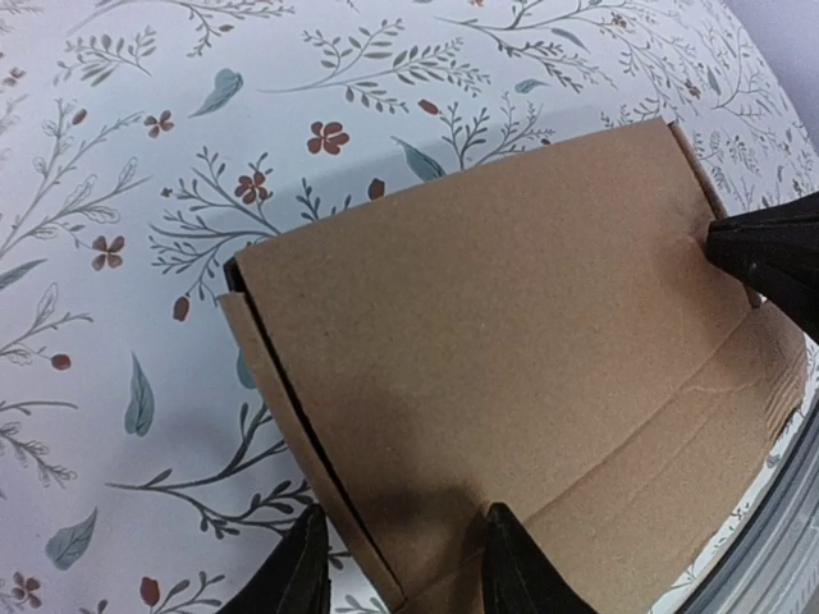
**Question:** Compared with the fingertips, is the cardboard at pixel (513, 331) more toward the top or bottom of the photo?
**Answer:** Top

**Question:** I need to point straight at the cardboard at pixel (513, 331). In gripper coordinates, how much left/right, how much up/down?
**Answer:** Right: 2.7 centimeters; up: 3.4 centimeters

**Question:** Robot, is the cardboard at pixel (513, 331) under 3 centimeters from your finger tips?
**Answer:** No

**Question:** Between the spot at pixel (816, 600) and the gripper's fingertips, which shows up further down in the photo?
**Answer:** The spot at pixel (816, 600)

